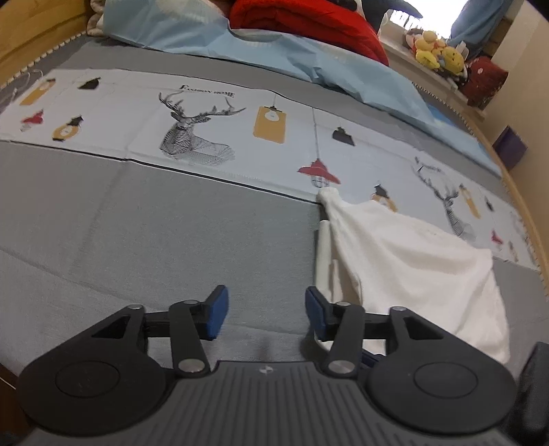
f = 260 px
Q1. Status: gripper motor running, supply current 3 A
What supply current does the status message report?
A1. The status message reports a supply current of 3 A.

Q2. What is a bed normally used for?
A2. A bed is normally used for sleeping or resting on.

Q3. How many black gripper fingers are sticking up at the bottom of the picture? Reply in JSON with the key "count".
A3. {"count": 2}

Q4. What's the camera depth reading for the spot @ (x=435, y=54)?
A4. The camera is 100.6 cm from the spot @ (x=435, y=54).

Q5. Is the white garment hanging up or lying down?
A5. The white garment is lying down on the bed.

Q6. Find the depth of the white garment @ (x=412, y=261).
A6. I'd say 36.0 cm.

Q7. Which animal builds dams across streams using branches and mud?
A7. The beaver

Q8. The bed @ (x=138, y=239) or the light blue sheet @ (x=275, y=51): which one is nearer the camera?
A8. The closer one is the bed.

